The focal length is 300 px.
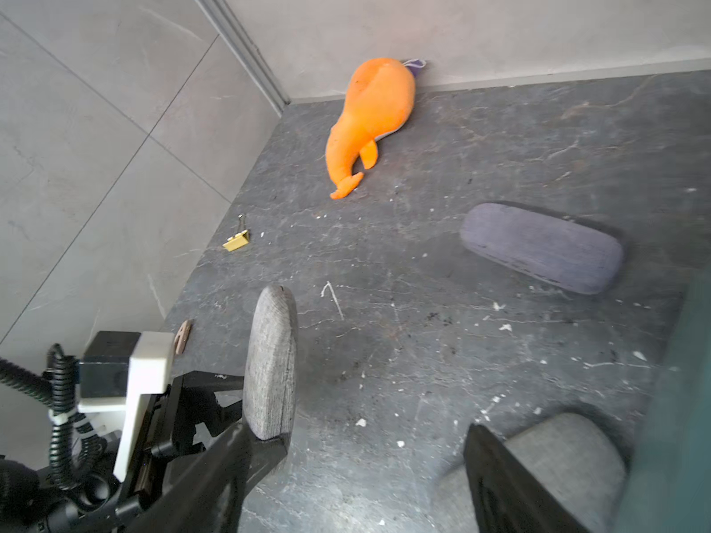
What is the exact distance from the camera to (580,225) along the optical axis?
1.011ft

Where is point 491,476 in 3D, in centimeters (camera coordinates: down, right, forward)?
(5.1, 3.5, 7.7)

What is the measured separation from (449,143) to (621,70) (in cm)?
22.8

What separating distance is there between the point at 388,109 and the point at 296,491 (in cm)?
52.0

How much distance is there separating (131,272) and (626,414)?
2.590ft

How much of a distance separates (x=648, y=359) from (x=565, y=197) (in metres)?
0.18

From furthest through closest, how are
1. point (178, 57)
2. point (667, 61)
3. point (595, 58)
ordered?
point (178, 57), point (595, 58), point (667, 61)

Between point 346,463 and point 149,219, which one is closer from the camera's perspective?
point 346,463

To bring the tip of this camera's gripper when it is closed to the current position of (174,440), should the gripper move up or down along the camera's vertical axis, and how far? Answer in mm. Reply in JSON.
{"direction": "down", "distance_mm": 79}

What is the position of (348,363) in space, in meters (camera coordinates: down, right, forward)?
(0.121, -0.010, 0.399)

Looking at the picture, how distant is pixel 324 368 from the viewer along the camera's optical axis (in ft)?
1.35

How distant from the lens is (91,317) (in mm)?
579

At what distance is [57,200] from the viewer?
51.1cm

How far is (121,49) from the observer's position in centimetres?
53.7

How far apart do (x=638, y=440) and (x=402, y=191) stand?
37.6 cm

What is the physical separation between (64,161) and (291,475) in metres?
0.59

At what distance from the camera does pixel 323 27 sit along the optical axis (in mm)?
574

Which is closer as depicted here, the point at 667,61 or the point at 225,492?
the point at 225,492

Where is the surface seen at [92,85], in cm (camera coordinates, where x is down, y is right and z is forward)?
(-28.8, -44.6, 51.6)

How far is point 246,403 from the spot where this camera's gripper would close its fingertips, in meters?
0.17

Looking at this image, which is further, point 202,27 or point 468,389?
point 202,27

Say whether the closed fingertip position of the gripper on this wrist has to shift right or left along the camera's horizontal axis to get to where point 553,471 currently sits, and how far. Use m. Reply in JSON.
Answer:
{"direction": "right", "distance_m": 0.163}

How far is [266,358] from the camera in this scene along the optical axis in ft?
0.71

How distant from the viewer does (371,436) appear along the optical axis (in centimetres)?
34.9

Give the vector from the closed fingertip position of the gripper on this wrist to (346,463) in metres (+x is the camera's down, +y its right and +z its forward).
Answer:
(0.164, -0.013, 0.255)

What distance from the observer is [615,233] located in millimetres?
318

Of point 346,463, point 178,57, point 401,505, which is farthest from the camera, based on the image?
point 178,57
